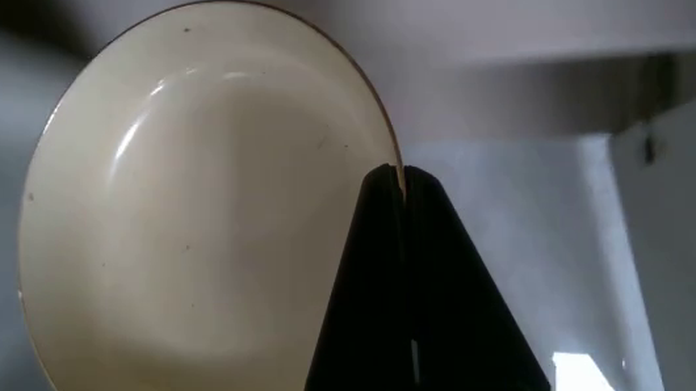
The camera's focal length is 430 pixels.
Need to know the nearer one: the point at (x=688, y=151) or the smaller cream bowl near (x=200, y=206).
smaller cream bowl near (x=200, y=206)

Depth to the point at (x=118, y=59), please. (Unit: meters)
0.163

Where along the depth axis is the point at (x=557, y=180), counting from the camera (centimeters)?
61.1

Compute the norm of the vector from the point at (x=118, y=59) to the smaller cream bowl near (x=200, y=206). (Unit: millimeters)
63

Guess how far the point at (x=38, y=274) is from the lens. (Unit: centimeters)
15.6

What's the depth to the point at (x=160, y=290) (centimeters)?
17.4

